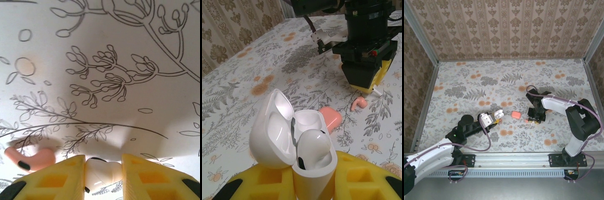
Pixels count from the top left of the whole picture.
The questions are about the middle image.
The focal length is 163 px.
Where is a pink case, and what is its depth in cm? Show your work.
Pixel: (329, 118)
Edge pixels: (327, 106), (336, 127)
Size in pixels = √((336 − 327)² + (127 − 106)²) = 23 px
Actual size ≈ 3.9 cm
Distance from the camera = focal length × actual size ÷ size in pixels = 163 × 3.9 ÷ 23 = 27.6 cm
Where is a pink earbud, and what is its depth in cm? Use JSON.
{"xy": [358, 103], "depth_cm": 28.3}
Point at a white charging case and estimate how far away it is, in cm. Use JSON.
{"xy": [272, 143], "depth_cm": 6.0}
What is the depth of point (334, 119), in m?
0.257
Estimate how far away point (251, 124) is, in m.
0.321
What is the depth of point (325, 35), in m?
0.292
